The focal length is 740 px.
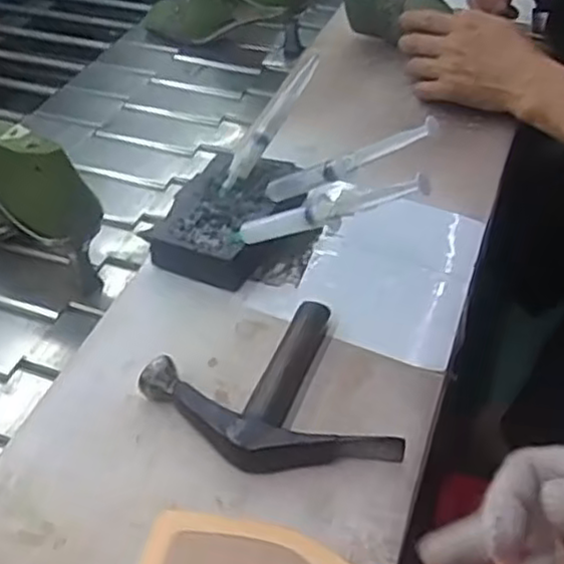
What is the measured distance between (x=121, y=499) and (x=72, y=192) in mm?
250

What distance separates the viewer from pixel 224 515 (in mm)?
439

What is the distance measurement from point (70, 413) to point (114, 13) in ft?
2.529

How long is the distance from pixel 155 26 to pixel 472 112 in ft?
1.608

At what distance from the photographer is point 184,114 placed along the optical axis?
2.849ft

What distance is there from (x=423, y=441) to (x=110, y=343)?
0.735 feet

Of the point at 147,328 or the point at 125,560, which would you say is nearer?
the point at 125,560

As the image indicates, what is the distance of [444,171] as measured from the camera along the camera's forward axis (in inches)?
26.35

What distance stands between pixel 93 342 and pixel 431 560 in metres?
0.268

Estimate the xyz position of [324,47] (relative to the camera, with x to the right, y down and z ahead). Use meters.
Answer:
(0.051, -0.279, 0.865)

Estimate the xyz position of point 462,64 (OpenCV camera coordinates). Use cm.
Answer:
(17.6, -21.3, 70.8)

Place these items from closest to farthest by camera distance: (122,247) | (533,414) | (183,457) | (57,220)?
(183,457), (57,220), (122,247), (533,414)

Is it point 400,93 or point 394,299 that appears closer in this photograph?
point 394,299

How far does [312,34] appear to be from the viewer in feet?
3.254

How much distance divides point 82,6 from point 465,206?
742 millimetres

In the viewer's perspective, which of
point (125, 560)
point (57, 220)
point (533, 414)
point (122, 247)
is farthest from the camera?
point (533, 414)

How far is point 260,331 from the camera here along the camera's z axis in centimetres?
54.4

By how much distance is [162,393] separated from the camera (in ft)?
1.598

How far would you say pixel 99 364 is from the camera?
0.520 metres

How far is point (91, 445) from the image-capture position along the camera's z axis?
480 millimetres

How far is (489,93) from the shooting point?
0.703m

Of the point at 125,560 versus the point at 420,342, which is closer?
the point at 125,560

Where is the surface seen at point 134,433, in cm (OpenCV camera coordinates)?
(-9.4, 9.6, 48.6)
